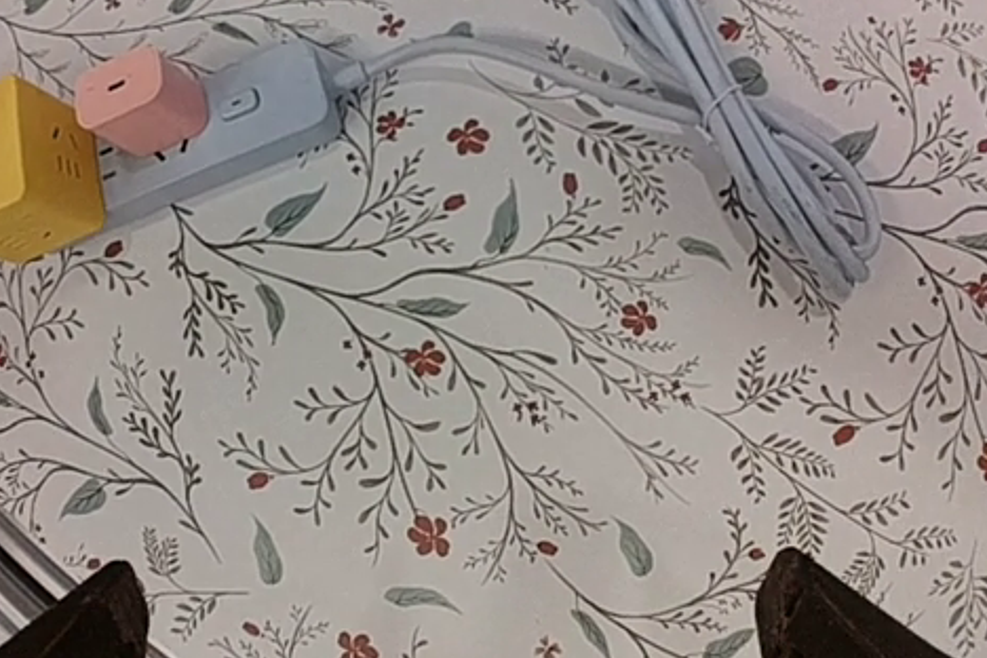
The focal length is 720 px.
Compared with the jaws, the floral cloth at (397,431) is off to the left.
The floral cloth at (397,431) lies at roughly 289 millimetres from the camera.
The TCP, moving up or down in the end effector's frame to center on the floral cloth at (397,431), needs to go 107 millimetres down.
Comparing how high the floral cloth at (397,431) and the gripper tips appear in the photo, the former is higher.
